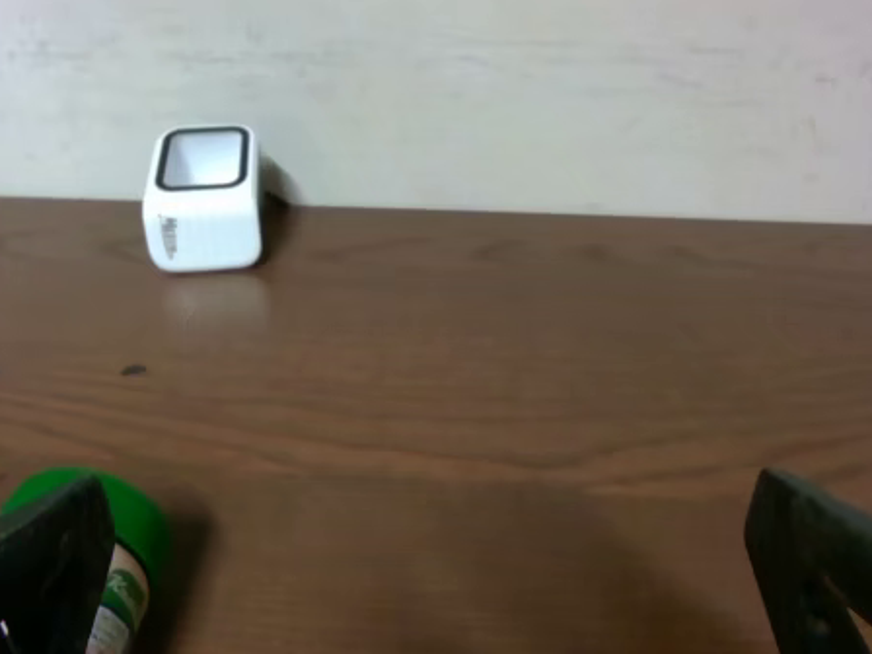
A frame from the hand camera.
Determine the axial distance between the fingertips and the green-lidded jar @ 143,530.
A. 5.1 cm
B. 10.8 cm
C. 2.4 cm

B. 10.8 cm

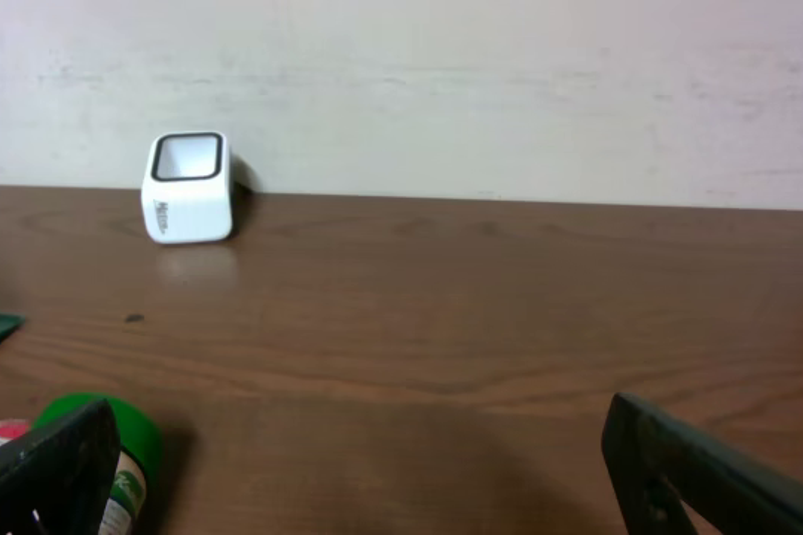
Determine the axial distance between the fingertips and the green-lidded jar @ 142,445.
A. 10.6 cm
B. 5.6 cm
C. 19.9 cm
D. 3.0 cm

A. 10.6 cm

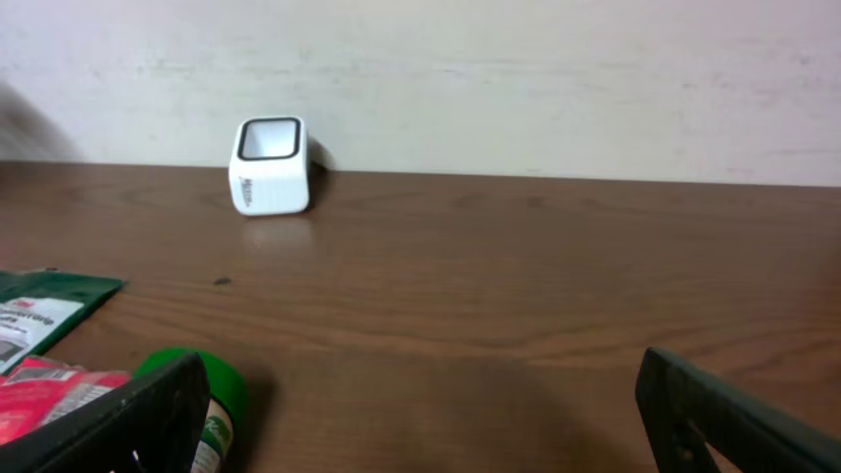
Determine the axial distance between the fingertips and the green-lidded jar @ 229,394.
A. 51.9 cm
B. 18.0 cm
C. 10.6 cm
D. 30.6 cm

C. 10.6 cm

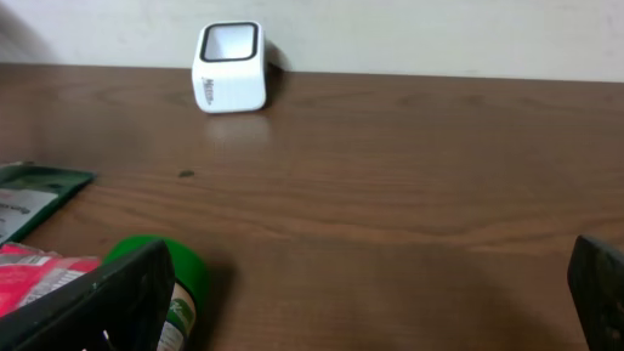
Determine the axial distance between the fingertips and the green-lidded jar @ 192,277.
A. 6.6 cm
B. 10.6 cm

B. 10.6 cm

